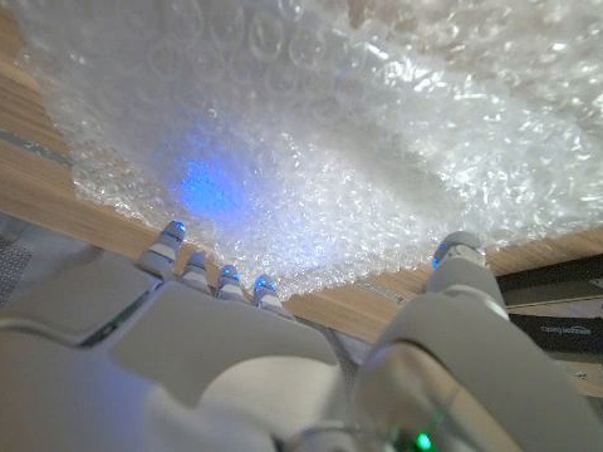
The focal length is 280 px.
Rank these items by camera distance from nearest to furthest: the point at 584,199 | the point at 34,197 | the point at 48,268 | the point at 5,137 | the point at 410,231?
the point at 584,199
the point at 410,231
the point at 5,137
the point at 34,197
the point at 48,268

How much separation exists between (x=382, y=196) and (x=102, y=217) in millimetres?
315

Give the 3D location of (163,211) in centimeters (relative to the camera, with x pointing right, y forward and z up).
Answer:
(-11.3, 21.7, 1.1)

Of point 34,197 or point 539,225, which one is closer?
point 539,225

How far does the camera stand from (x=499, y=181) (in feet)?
0.437

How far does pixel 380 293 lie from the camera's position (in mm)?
338

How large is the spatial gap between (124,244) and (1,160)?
0.165m

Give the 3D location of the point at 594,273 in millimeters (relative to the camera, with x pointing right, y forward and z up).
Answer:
(189, 204, -29)

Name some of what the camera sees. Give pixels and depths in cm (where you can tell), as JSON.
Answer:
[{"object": "stapler", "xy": [578, 291], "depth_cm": 22.1}, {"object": "bubble wrap", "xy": [367, 138]}]

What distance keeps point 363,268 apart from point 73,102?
200mm

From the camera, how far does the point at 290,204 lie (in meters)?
0.168

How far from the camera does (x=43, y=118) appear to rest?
6.70 inches

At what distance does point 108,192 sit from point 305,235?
0.162 m

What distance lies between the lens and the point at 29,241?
376 millimetres

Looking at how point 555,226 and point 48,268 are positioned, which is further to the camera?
point 48,268

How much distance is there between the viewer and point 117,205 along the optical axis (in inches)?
8.73

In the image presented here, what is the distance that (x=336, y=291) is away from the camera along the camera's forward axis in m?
0.366

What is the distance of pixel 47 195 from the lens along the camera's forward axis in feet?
0.908
